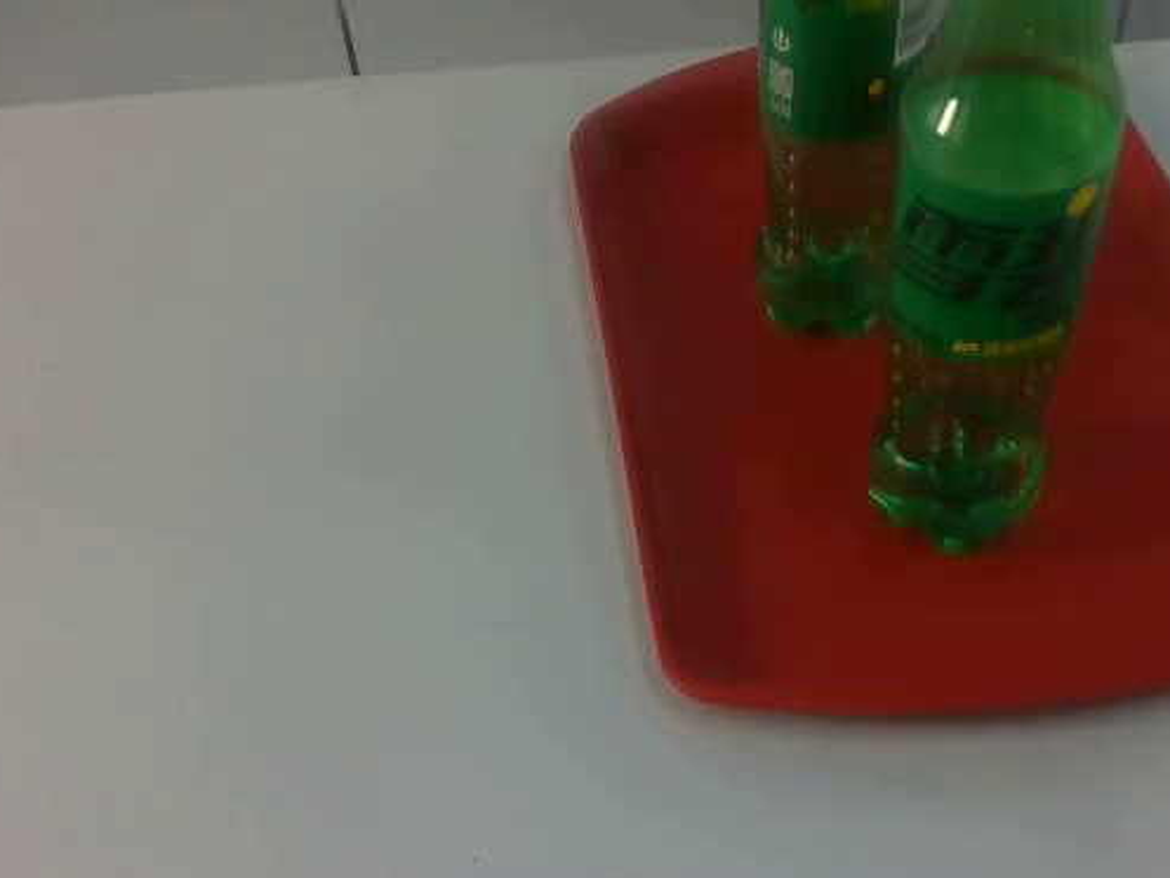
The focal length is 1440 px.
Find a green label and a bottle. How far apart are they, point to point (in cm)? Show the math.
Green label: pixel (825, 48), depth ~ 48.6 cm
Bottle: pixel (1013, 107), depth ~ 38.8 cm
Gap across the image ~ 6.7 cm
Depth gap = 48.6 - 38.8 = 9.8 cm
Total distance = sqrt(gap across the image**2 + depth gap**2) = sqrt(6.7**2 + 9.8**2) = 11.9 cm
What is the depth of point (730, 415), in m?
0.561
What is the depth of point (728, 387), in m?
0.572
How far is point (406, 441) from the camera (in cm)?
55.8
